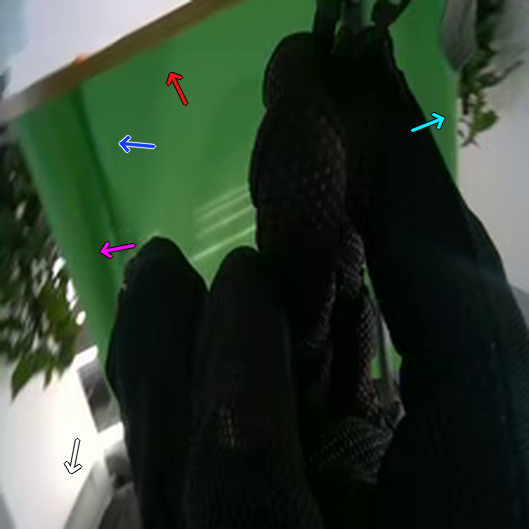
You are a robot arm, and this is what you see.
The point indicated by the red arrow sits 114 centimetres from the camera.
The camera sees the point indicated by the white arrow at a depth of 281 centimetres.
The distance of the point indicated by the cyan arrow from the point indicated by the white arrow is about 368 centimetres.
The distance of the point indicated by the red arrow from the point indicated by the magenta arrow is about 60 centimetres.
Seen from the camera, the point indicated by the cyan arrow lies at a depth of 126 centimetres.
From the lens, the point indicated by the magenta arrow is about 129 centimetres away.
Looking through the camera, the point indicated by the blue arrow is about 121 centimetres away.
